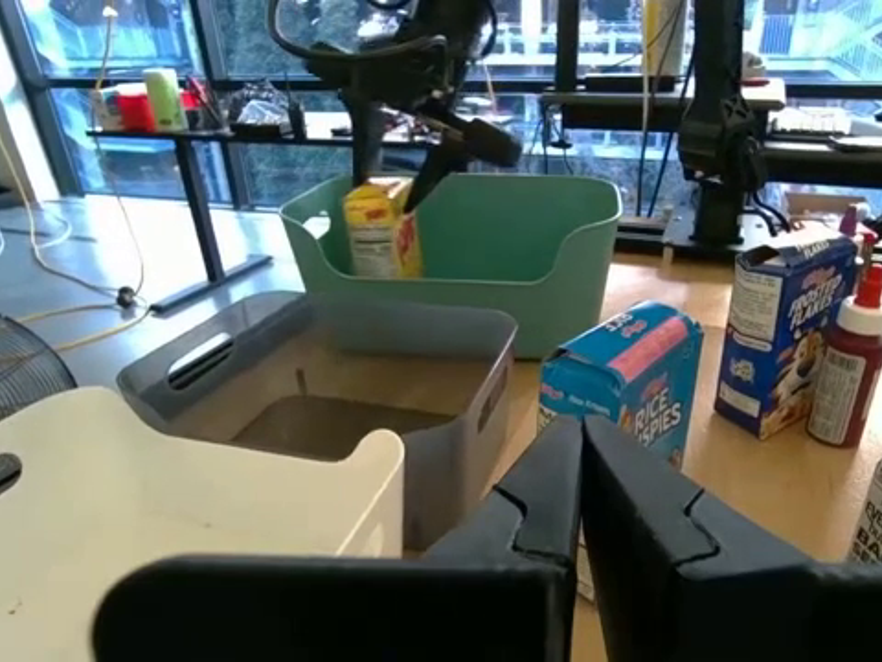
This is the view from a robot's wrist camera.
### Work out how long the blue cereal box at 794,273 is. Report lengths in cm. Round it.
I'd put the blue cereal box at 794,273 at 13 centimetres.

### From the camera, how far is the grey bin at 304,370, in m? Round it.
0.44 metres from the camera.

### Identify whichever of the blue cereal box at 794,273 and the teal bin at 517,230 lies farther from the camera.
It's the teal bin.

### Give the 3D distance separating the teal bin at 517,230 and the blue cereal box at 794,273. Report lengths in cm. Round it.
Estimated: 31 centimetres.

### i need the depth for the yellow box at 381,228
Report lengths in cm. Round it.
50 centimetres from the camera.

